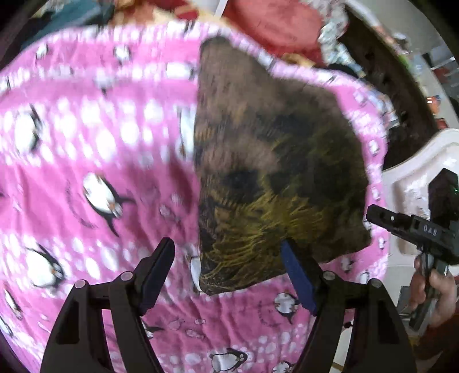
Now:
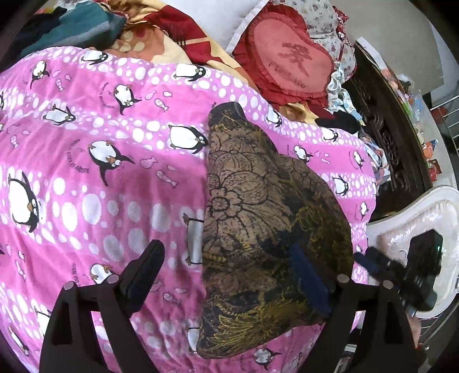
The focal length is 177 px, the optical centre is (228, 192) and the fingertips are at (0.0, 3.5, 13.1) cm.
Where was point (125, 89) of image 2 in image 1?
[123, 48]
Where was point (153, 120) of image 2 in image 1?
[149, 63]
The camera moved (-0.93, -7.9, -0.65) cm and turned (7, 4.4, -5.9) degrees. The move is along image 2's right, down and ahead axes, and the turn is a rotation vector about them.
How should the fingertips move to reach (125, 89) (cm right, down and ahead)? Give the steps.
In image 1: (123, 48)
Lens distortion: too large to triangulate
Depth ≈ 20.3 cm
Right of the camera ≈ -15.7 cm
Down from the camera ≈ -15.8 cm
Offset = (right, down, depth) - fingertips = (-15.7, -15.8, 20.3) - (0.0, 3.5, 13.1) = (-15.7, -19.3, 7.2) cm
If I closed now, would that point be between the fingertips? no
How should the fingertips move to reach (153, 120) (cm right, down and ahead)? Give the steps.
In image 1: (149, 63)
Lens distortion: too large to triangulate
Depth ≈ 21.1 cm
Right of the camera ≈ -10.2 cm
Down from the camera ≈ -9.9 cm
Offset = (right, down, depth) - fingertips = (-10.2, -9.9, 21.1) - (0.0, 3.5, 13.1) = (-10.2, -13.4, 8.0) cm
If I closed now, would that point be between the fingertips? no
